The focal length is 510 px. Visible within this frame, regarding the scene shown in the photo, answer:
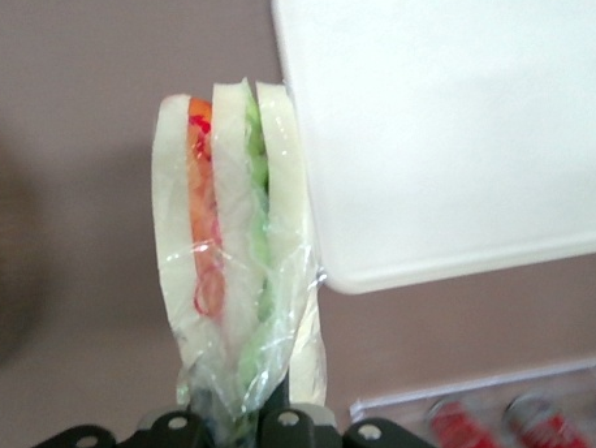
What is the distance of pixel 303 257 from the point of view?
137 mm

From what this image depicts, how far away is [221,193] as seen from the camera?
14.0 cm

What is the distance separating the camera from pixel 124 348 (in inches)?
17.91

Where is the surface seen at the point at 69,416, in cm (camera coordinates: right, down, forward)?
(-21.0, 17.6, 47.6)

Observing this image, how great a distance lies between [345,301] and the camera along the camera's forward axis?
0.447 m

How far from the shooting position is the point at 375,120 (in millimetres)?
393

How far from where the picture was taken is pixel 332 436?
0.117 m

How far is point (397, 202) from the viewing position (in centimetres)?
41.5

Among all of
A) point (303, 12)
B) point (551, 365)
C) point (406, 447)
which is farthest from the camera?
point (551, 365)

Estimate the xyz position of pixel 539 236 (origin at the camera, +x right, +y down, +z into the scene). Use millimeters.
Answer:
(210, 11, 430)

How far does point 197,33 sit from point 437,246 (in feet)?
0.850

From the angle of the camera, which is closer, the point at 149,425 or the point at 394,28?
the point at 149,425

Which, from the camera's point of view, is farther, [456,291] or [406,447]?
[456,291]

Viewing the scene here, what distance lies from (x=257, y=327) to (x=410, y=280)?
326 mm

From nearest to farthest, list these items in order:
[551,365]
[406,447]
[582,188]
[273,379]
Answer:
[406,447] → [273,379] → [582,188] → [551,365]

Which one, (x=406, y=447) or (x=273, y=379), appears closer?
(x=406, y=447)

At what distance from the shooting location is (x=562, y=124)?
1.307 ft

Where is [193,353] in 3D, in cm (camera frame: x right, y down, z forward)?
(-2.7, 3.3, 13.1)

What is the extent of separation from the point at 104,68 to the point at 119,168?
76 mm

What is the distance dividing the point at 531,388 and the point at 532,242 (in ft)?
0.506

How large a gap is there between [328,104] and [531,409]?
1.141 ft

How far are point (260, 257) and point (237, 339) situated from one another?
0.022 m

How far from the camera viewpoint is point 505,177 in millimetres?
412
